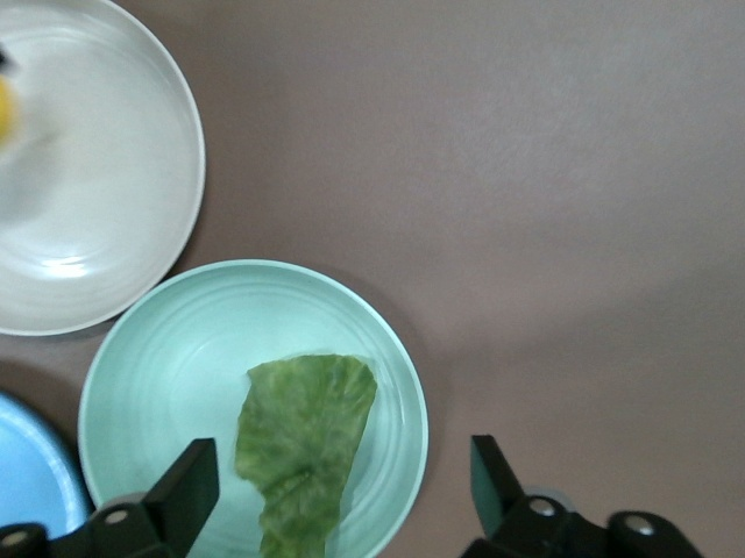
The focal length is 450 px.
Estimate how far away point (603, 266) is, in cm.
26.5
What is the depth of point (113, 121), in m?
0.256
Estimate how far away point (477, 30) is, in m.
0.259
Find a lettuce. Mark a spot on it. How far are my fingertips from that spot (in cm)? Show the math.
Where the fingertips would meet: at (345, 444), depth ≈ 16.4 cm
Lettuce: at (305, 436), depth ≈ 25.0 cm
Ahead = object depth − fingertip depth = 25.0 − 16.4 = 8.6 cm
Right of the fingertips ≈ -2.8 cm
Down from the fingertips ≈ 2.7 cm
Total distance = √(ahead² + right² + down²) = √(8.6² + (-2.8)² + 2.7²) = 9.4 cm
